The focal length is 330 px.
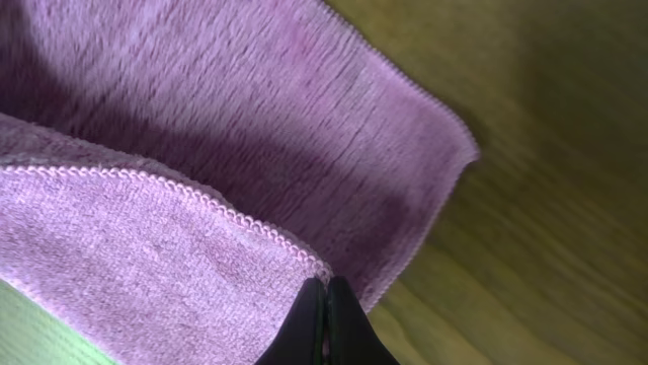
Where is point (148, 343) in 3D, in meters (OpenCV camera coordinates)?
(-0.081, 0.076, 0.153)

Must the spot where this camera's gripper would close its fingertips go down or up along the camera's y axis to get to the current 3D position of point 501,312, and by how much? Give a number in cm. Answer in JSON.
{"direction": "down", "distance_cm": 2.9}

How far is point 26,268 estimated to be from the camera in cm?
14.7

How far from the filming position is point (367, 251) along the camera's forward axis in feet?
0.500

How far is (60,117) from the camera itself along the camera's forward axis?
5.88 inches

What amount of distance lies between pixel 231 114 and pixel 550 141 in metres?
0.147

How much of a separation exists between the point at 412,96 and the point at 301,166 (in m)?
0.059

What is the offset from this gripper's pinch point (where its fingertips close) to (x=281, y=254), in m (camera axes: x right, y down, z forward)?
(-0.016, -0.004, 0.043)

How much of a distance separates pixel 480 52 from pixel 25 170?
0.201 meters

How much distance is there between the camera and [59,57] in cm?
14.7

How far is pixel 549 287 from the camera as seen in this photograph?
156mm

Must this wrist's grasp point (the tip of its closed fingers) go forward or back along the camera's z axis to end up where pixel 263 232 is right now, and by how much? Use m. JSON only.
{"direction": "forward", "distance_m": 0.039}

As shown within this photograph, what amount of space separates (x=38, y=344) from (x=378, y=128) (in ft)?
0.632

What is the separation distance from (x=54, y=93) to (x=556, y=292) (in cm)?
25.3

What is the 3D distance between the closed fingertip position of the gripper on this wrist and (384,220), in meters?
0.067

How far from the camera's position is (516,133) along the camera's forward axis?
15.0 cm

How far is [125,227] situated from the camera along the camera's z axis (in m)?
0.144

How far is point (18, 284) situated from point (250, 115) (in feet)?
0.428

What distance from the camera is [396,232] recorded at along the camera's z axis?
0.500ft

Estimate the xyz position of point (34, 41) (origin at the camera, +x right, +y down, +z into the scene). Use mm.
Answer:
(-128, -63, 146)

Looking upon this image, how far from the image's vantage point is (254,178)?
15.0 cm

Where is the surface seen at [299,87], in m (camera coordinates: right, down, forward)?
(-0.010, -0.042, 0.147)
